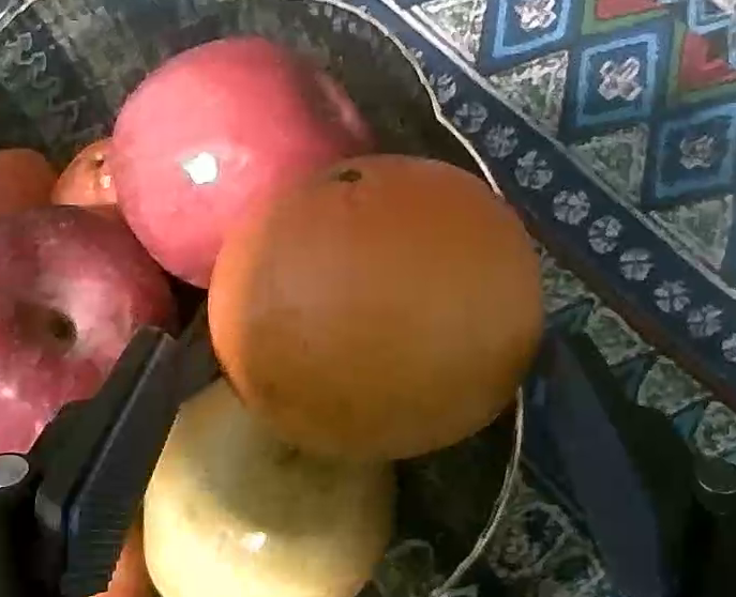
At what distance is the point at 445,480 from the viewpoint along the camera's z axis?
0.503 ft

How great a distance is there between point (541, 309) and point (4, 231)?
13.2 centimetres

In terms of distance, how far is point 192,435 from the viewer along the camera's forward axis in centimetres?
15.4

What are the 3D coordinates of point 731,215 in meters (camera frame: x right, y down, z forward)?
(0.111, -0.021, 0.179)

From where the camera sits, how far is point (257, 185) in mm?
153

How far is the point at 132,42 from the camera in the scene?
0.730 feet

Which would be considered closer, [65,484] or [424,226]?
[65,484]

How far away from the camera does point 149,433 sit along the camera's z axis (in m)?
0.102

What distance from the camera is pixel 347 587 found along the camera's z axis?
5.79 inches

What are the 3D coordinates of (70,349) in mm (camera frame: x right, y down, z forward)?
(-70, 14, 146)

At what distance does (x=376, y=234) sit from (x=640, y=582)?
0.069 m

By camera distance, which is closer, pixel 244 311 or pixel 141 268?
pixel 244 311

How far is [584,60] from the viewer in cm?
19.4

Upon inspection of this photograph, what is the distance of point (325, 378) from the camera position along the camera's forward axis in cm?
11.2

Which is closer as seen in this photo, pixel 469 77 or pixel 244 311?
pixel 244 311

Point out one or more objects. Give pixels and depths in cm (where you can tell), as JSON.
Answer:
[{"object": "large orange", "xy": [375, 303], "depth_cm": 10.9}, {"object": "dark glass bowl", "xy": [474, 542]}, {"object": "yellow apple", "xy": [270, 554], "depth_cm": 14.3}, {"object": "pink apple", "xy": [227, 169], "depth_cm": 15.3}, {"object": "dark red apple", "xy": [44, 320], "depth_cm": 14.6}]

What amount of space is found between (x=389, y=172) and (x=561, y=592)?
122 mm

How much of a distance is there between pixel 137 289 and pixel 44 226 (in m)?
0.030
